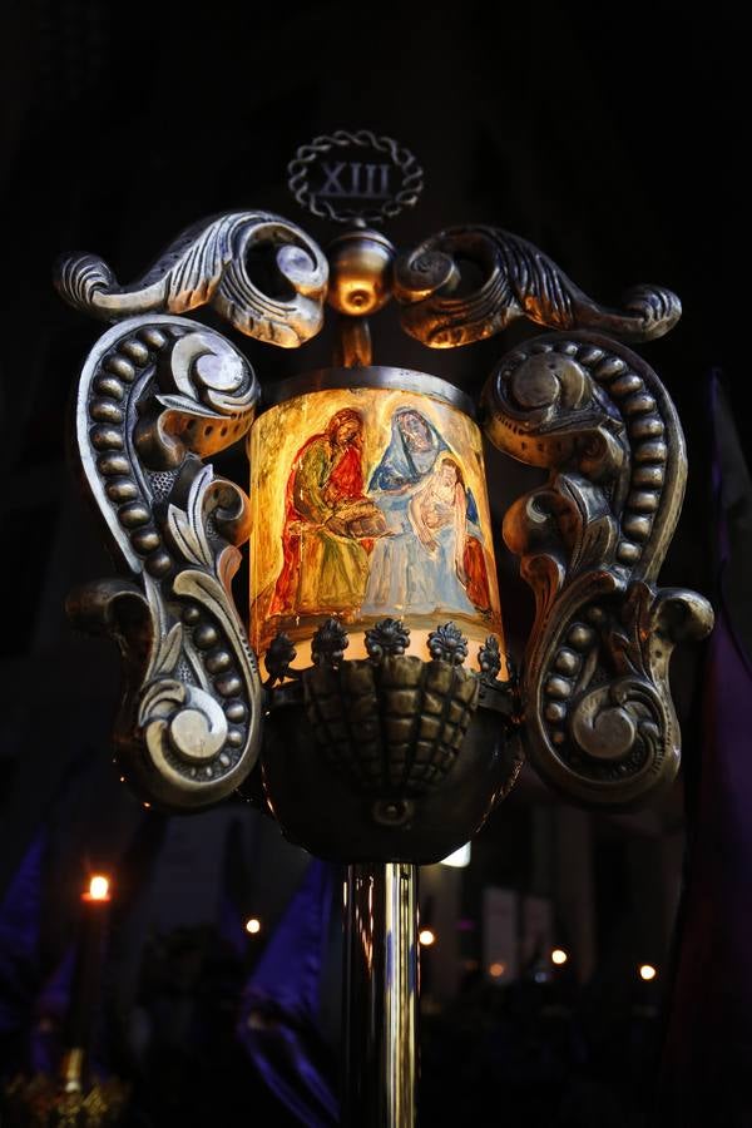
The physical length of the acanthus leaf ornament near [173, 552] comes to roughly 31.9 cm.
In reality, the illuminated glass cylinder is 16.2 cm wide.
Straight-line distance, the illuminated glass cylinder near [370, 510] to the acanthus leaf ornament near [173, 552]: 13.7 cm.
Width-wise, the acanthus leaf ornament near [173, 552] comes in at 11.1 cm.
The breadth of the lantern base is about 16.4 cm.
